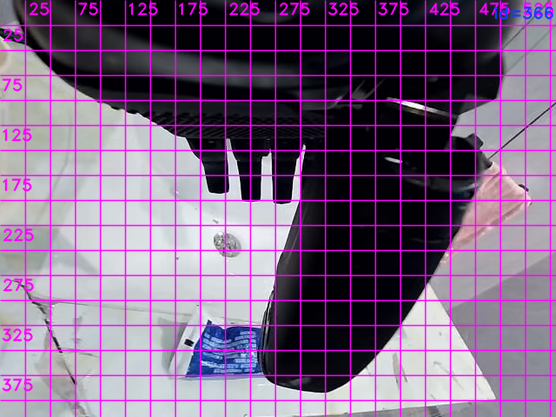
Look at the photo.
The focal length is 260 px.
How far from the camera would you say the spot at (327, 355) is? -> The depth is 7 cm.
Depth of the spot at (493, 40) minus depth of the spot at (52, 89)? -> Approximately -29 cm.
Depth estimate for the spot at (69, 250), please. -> It's about 23 cm away.
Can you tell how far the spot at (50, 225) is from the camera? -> Roughly 23 cm from the viewpoint.
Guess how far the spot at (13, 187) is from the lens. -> Roughly 23 cm from the viewpoint.
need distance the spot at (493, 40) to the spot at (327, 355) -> I'd say 7 cm.
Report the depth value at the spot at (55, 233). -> It's roughly 23 cm from the lens.
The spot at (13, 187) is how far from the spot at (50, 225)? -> approx 5 cm
